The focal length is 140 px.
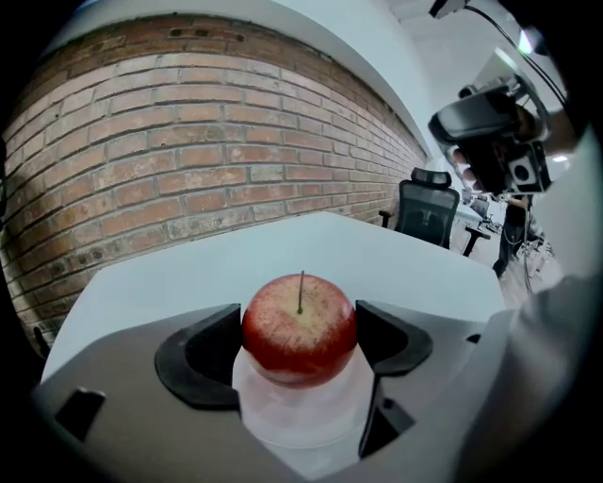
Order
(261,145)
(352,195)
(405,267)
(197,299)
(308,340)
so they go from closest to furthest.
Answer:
1. (308,340)
2. (197,299)
3. (405,267)
4. (261,145)
5. (352,195)

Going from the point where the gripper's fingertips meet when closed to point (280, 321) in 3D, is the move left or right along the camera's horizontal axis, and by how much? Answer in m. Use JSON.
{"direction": "left", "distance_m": 0.021}

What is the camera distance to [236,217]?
1.266ft

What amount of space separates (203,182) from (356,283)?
1.330 ft

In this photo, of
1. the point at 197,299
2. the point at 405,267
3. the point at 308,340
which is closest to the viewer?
the point at 308,340

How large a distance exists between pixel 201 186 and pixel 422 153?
271.8 centimetres

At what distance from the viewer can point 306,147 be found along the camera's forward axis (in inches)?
17.83

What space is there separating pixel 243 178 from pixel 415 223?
3.974ft

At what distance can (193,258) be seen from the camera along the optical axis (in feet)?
0.856

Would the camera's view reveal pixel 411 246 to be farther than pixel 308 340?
Yes

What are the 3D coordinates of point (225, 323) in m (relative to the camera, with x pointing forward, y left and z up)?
(0.079, 0.050, -0.055)

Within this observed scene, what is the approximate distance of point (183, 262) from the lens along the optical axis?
242mm

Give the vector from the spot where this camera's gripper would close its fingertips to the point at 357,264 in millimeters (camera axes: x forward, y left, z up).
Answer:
(141, -95, 6)

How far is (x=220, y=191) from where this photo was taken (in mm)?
337

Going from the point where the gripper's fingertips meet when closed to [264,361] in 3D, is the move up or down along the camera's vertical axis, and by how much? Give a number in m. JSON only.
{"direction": "down", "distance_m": 0.028}

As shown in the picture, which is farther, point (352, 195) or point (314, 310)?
point (352, 195)

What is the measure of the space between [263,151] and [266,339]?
44.4 centimetres

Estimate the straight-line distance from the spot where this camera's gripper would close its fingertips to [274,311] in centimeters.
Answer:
3.6

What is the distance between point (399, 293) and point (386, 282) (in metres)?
0.028

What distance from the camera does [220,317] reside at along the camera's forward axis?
77 mm

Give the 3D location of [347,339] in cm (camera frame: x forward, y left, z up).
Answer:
(8.2, -3.1, -6.8)

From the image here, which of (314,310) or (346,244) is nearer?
(314,310)

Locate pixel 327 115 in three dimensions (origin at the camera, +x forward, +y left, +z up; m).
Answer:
(0.455, -0.102, 0.490)

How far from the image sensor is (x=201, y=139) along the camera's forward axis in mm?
262

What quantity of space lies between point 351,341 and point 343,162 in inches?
26.57

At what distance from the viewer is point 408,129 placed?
987mm

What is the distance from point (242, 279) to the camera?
0.705 feet
